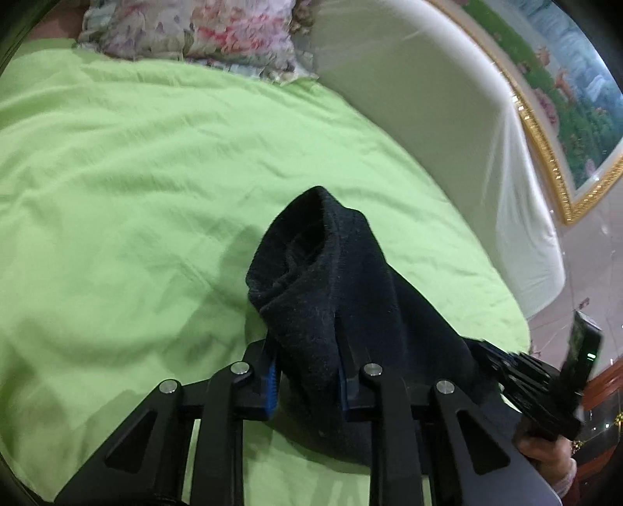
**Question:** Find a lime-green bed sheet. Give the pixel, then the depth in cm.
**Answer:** (136,202), 11.9 cm

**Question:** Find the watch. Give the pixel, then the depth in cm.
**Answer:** There isn't a watch in this view.

